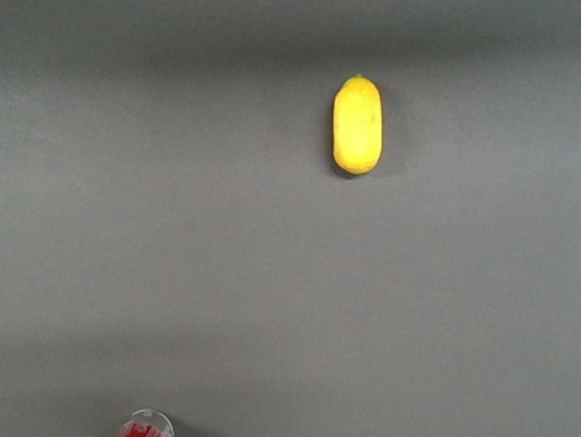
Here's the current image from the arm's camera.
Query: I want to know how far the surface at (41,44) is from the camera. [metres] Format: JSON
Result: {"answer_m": 0.565}
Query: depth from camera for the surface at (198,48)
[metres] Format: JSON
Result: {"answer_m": 0.564}
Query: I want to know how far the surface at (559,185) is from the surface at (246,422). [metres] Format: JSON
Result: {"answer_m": 0.381}
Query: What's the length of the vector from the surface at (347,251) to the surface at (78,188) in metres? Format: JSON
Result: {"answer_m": 0.268}
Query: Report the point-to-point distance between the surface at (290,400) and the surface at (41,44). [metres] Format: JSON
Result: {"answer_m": 0.420}
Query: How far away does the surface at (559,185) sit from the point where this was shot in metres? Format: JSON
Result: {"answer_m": 0.577}
